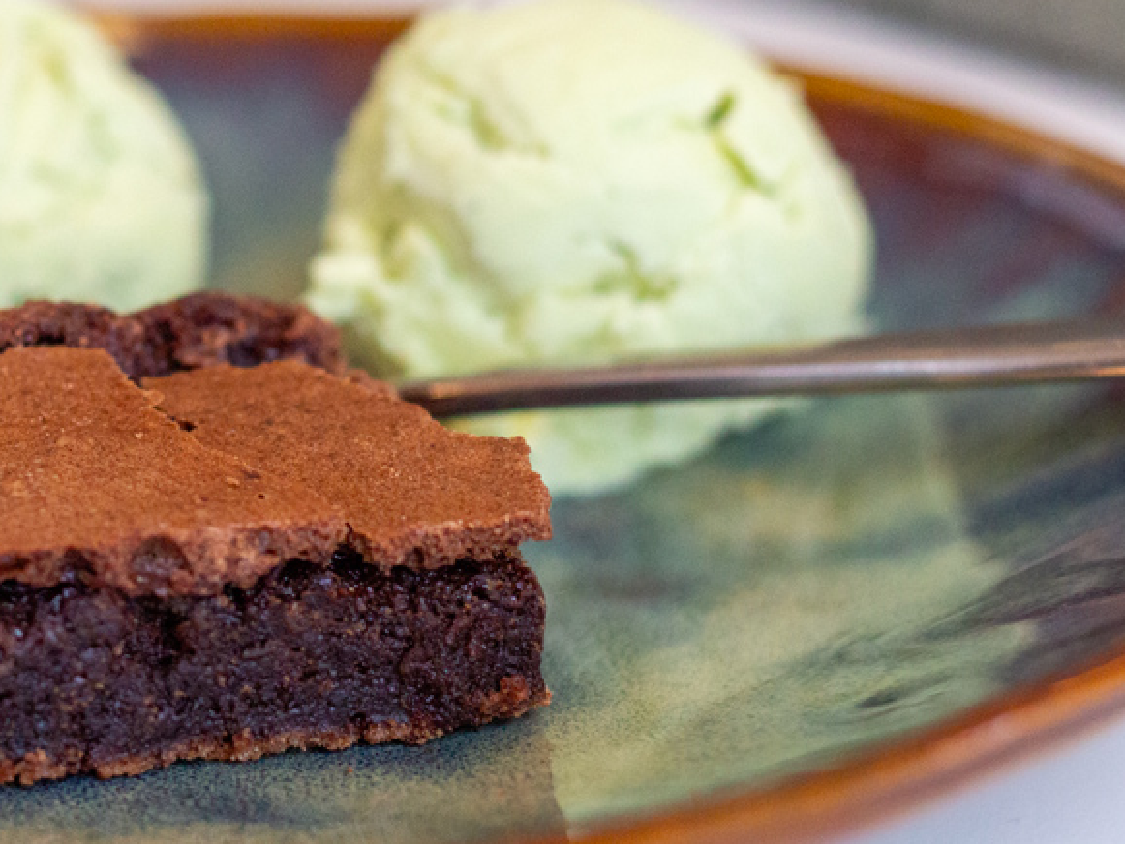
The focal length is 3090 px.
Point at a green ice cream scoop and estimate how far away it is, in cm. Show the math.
Location: (585, 215)
Endpoints: (334, 188), (868, 250)
Size in the image = sqrt((868 - 334)^2 + (250 - 188)^2) = 538 px
True size ≈ 5.2 cm
Depth = focal length * true size / size in the image = 3090 * 5.2 / 538 = 29.9 cm
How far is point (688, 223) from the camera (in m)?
0.296
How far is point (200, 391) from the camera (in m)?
0.261
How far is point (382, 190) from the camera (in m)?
0.306
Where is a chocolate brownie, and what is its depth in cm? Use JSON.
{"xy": [144, 546], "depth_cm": 23.9}
